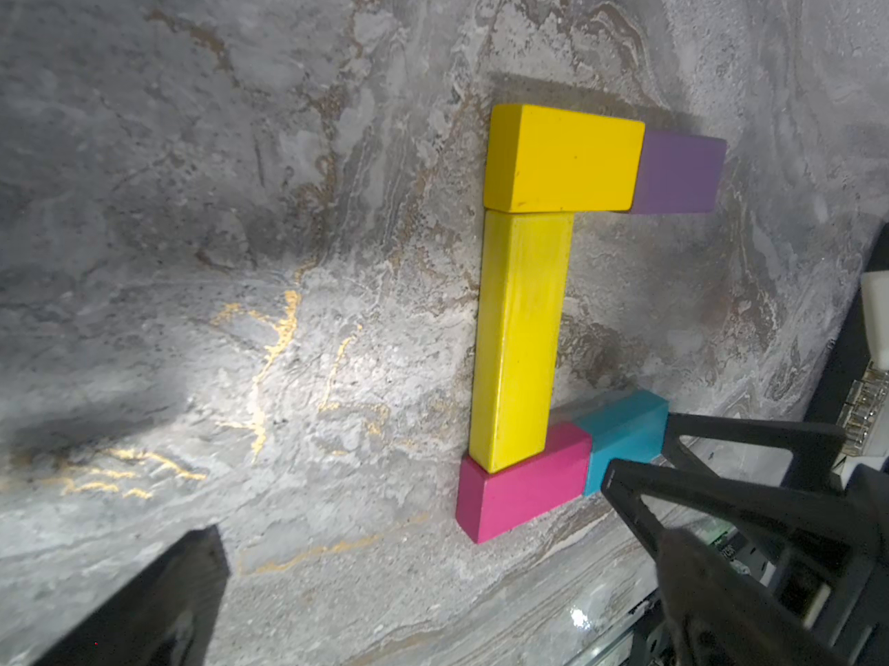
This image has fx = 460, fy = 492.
Is the magenta block at pixel (507, 497) leftward or rightward of the gripper? Tell me briefly. Going by the photo, right.
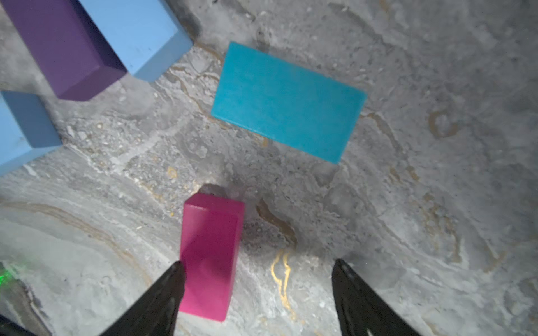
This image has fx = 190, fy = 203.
Is the light blue block at pixel (139, 26) leftward or rightward of the gripper? Tell me briefly. Going by the photo, left.
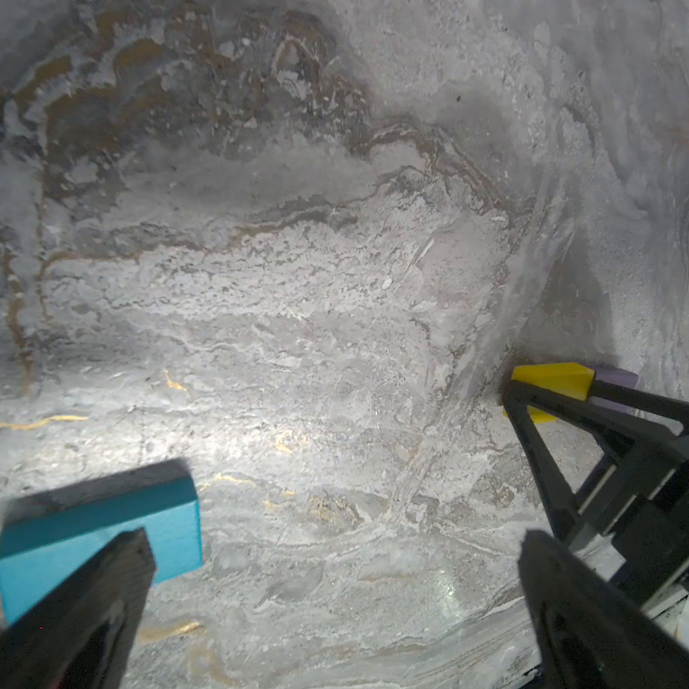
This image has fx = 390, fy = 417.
Is the rectangular teal wooden block at pixel (47, 545) leftward or rightward of the gripper? Tell me briefly. Going by the photo, left.
